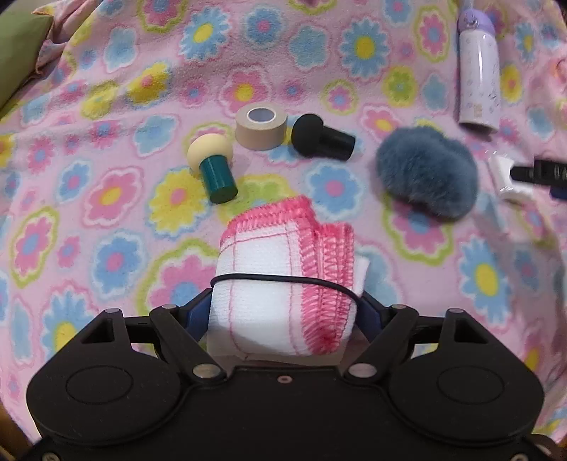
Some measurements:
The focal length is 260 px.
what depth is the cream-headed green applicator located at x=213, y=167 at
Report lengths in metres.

About 0.191 metres.

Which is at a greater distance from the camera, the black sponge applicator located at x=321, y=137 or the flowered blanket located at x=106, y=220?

The black sponge applicator.

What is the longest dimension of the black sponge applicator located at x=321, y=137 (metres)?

About 0.058 metres.

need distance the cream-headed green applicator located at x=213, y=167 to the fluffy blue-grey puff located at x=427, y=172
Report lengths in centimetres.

About 15.8 centimetres.

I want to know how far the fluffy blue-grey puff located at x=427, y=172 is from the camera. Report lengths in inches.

About 6.5 inches.

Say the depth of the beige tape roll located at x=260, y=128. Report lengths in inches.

About 8.6 inches.

